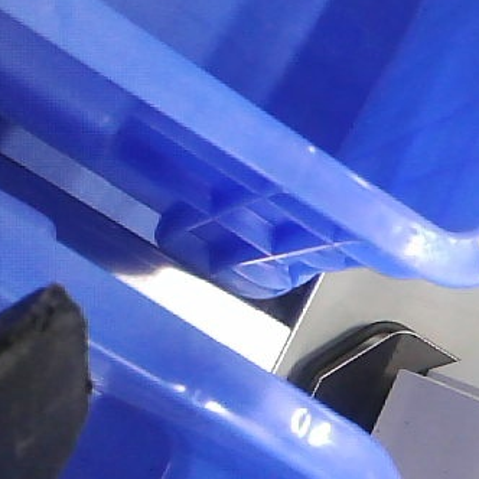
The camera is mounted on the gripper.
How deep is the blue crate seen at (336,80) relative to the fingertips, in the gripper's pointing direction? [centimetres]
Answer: approximately 28.0 centimetres
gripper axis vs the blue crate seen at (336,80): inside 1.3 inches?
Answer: yep
